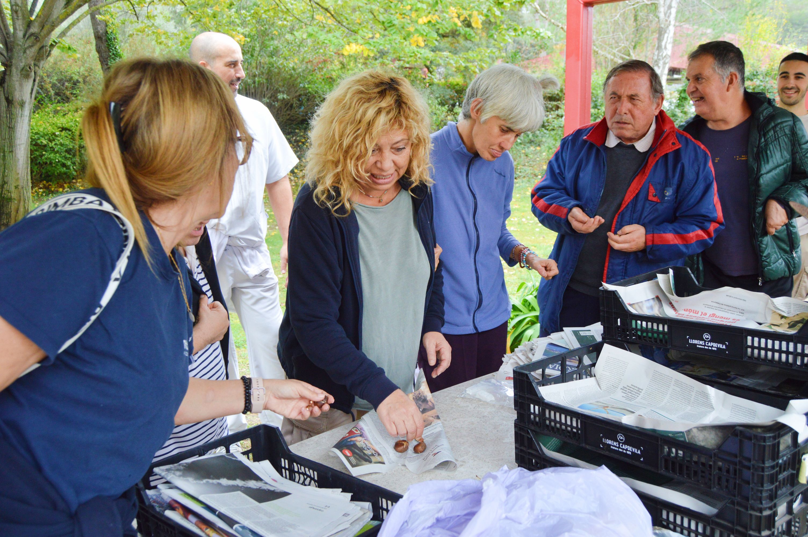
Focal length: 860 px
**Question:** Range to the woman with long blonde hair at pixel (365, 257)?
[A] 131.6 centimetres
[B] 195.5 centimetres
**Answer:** [B]

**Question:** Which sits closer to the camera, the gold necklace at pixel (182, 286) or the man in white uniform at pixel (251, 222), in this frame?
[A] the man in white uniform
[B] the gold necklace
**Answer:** [B]

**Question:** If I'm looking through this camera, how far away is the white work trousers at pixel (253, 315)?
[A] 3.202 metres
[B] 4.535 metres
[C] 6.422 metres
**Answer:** [A]

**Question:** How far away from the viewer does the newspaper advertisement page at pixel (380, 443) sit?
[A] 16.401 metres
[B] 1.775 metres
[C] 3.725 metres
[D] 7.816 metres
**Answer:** [B]

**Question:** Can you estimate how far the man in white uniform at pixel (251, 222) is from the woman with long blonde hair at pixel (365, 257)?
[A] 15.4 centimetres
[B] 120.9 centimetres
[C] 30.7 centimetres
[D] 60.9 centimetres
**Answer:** [B]

